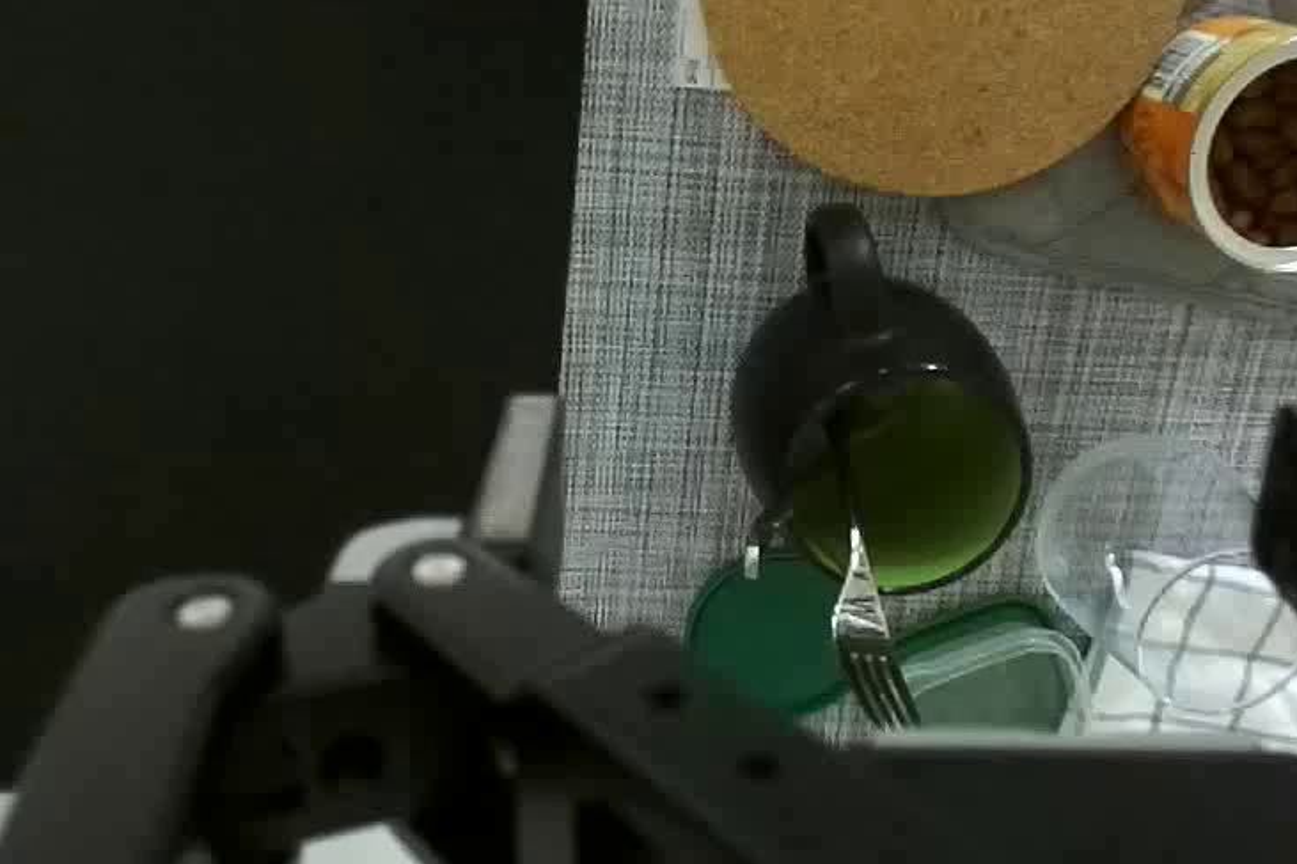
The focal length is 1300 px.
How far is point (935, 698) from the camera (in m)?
0.569
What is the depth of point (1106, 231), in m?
0.517
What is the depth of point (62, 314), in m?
0.506
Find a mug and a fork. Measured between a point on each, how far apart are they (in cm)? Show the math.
Mug: at (868, 364), depth ≈ 43.0 cm
Fork: at (859, 618), depth ≈ 45.7 cm
Offset in the image plane ≈ 9.0 cm
Depth offset = 45.7 - 43.0 = 2.7 cm
Distance = √(offset in the image plane² + depth offset²) = √(9.0² + 2.7²) = 9.4 cm
